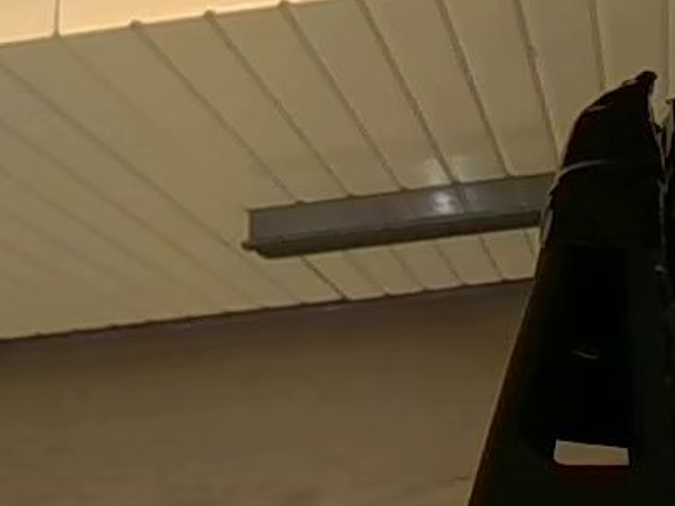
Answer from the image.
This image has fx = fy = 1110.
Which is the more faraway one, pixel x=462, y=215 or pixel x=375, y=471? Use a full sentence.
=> Comparing pixel x=375, y=471 and pixel x=462, y=215, the more distant object is pixel x=375, y=471.
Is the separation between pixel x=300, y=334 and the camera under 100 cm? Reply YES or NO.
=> YES
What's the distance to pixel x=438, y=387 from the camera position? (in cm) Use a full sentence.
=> The depth of pixel x=438, y=387 is 70.5 cm.
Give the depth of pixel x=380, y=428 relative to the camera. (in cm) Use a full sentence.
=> The estimated depth of pixel x=380, y=428 from the camera is 70.2 cm.
